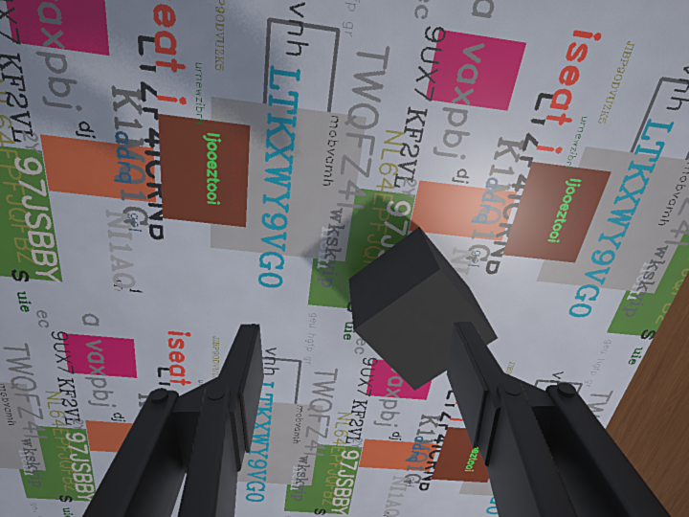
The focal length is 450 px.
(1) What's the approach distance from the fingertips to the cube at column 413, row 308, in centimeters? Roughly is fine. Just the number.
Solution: 7
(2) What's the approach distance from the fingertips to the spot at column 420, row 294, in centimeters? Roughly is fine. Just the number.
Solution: 7
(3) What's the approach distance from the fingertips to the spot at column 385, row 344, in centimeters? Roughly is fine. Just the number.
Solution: 7
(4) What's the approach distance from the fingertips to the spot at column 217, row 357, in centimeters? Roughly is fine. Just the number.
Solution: 13
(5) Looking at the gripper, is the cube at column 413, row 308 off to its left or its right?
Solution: right
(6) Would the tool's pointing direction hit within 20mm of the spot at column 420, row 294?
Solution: No
